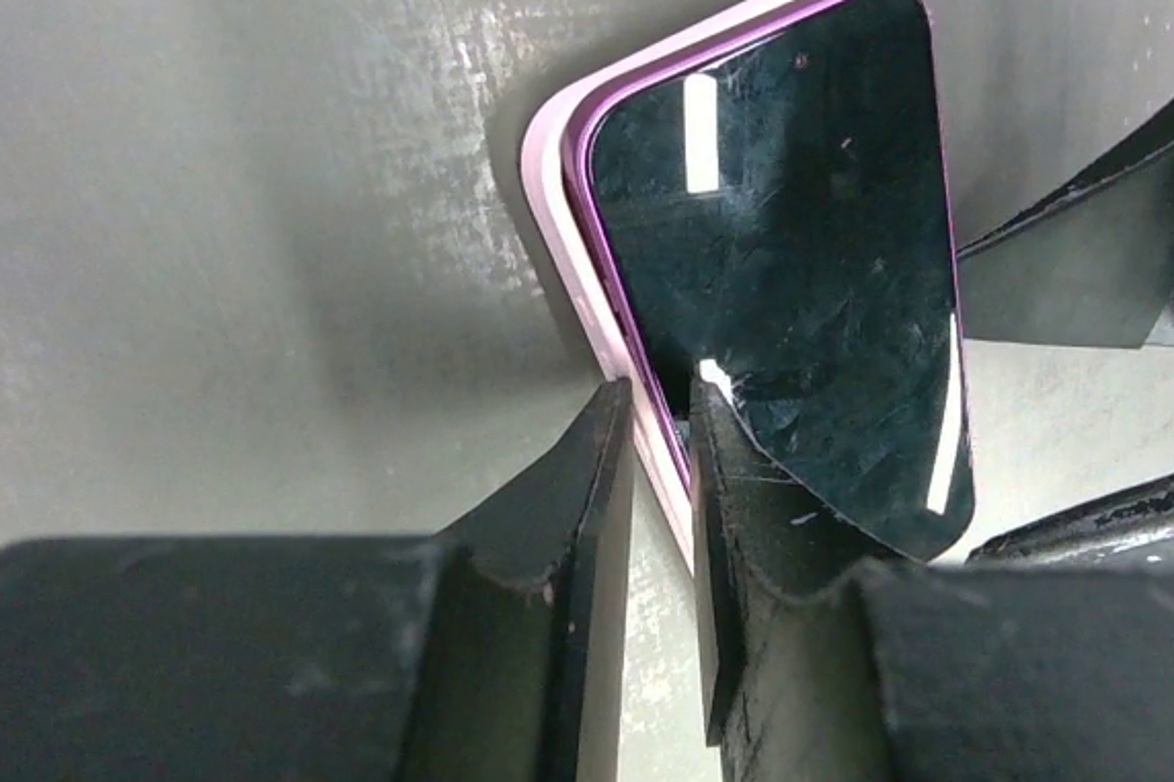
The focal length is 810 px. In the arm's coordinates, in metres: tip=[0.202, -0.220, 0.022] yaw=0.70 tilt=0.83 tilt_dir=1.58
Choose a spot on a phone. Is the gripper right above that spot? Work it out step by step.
Phone: pixel (748, 214)
Going straight down, the gripper lands at: (659, 402)
Gap right in the picture ≈ 0.013 m
Gap up in the picture ≈ 0.035 m
Picture right, in the arm's axes = (cos(yaw), sin(yaw)) = (cos(0.70), sin(0.70)) = (0.765, 0.644)
Picture up, in the arm's axes = (-sin(yaw), cos(yaw)) = (-0.644, 0.765)
Move = gap right × picture right + gap up × picture up = 0.013 × (0.765, 0.644) + 0.035 × (-0.644, 0.765) = (-0.013, 0.035) m
Goal = tip + move = (0.202, -0.220) + (-0.013, 0.035) = (0.189, -0.185) m
Distance to move = √((-0.013)² + 0.035²) = 0.037 m
Lined up (within 0.02 m)? 0.037 ≥ 0.02, so no
